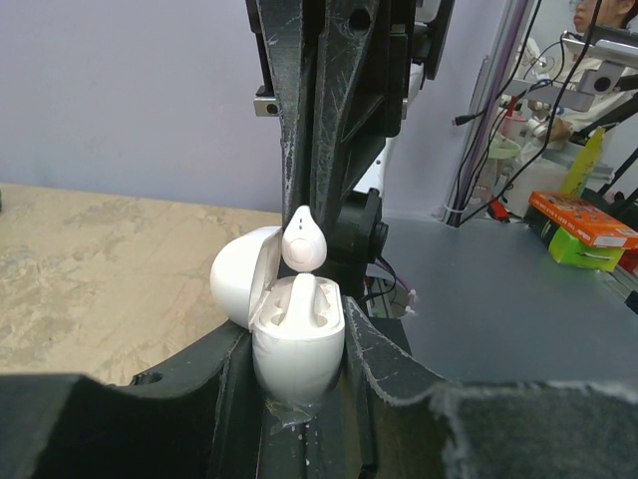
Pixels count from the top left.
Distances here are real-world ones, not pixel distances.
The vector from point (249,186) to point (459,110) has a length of 16.1 inches.
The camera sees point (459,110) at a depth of 27.2 inches.
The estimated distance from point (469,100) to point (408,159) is 5.7 inches.
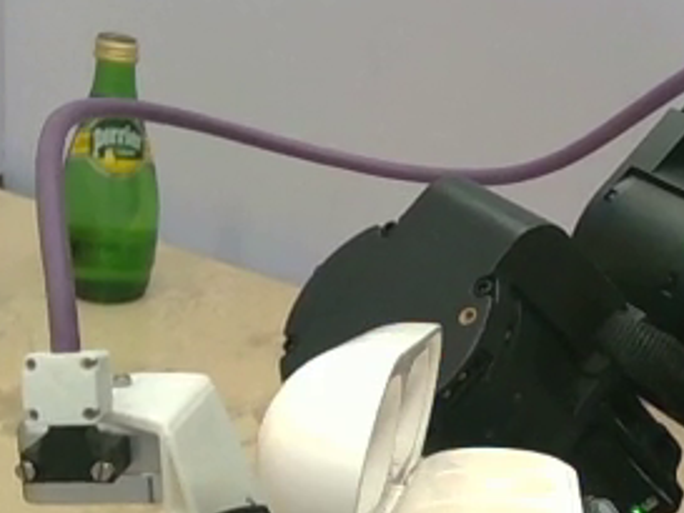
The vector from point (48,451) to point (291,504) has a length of 7.3 inches.
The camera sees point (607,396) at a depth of 9.3 inches.
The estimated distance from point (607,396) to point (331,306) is 2.9 inches.
